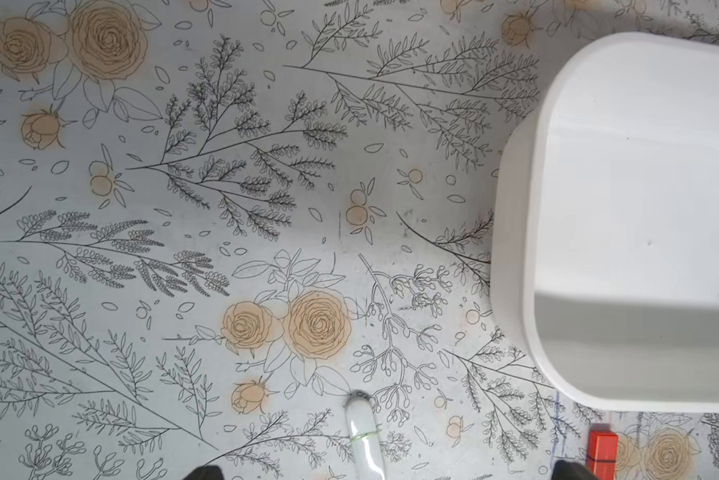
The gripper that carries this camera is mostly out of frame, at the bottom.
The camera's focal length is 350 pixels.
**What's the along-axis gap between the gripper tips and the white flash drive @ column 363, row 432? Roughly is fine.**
0.09 m

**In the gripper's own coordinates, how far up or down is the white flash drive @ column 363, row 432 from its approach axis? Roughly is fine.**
down by 0.09 m

